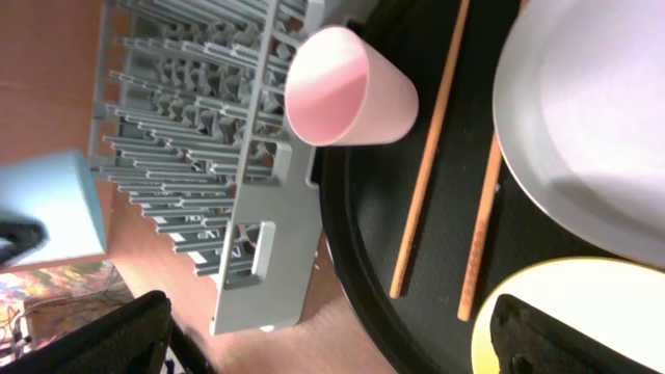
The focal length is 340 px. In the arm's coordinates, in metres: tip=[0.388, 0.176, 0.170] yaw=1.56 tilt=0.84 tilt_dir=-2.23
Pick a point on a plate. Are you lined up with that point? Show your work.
Plate: pixel (580, 87)
Spot straight below the gripper: (504, 247)
Offset right in the picture ≈ 0.043 m
Offset up in the picture ≈ 0.098 m
Picture right, in the arm's axes = (cos(yaw), sin(yaw)) = (cos(1.56), sin(1.56)) = (0.011, 1.000)
Picture up, in the arm's axes = (-sin(yaw), cos(yaw)) = (-1.000, 0.011)
Move = offset right * picture right + offset up * picture up = 0.043 * (0.011, 1.000) + 0.098 * (-1.000, 0.011) = (-0.098, 0.044) m
Target = tip + move = (0.388, 0.176) + (-0.098, 0.044) = (0.290, 0.220) m
Distance to move = sqrt((-0.098)^2 + 0.044^2) = 0.107 m
Lined up (within 0.02 m)? 0.107 >= 0.02, so no
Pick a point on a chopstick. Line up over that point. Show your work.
Chopstick: pixel (453, 51)
Spot straight below the gripper: (504, 247)
Offset right in the picture ≈ -0.032 m
Offset up in the picture ≈ 0.141 m
Picture right, in the arm's axes = (cos(yaw), sin(yaw)) = (cos(1.56), sin(1.56)) = (0.011, 1.000)
Picture up, in the arm's axes = (-sin(yaw), cos(yaw)) = (-1.000, 0.011)
Move = offset right * picture right + offset up * picture up = -0.032 * (0.011, 1.000) + 0.141 * (-1.000, 0.011) = (-0.141, -0.030) m
Target = tip + move = (0.388, 0.176) + (-0.141, -0.030) = (0.247, 0.146) m
Distance to move = sqrt((-0.141)^2 + (-0.030)^2) = 0.144 m
Lined up to begin with (within 0.02 m)? 0.144 >= 0.02, so no
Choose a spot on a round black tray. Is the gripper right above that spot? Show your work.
Round black tray: pixel (419, 334)
Spot straight below the gripper: (504, 247)
Offset right in the picture ≈ -0.064 m
Offset up in the picture ≈ -0.075 m
Picture right, in the arm's axes = (cos(yaw), sin(yaw)) = (cos(1.56), sin(1.56)) = (0.011, 1.000)
Picture up, in the arm's axes = (-sin(yaw), cos(yaw)) = (-1.000, 0.011)
Move = offset right * picture right + offset up * picture up = -0.064 * (0.011, 1.000) + (-0.075) * (-1.000, 0.011) = (0.074, -0.065) m
Target = tip + move = (0.388, 0.176) + (0.074, -0.065) = (0.462, 0.111) m
Distance to move = sqrt(0.074^2 + (-0.065)^2) = 0.098 m
Lined up (within 0.02 m)? 0.098 >= 0.02, so no
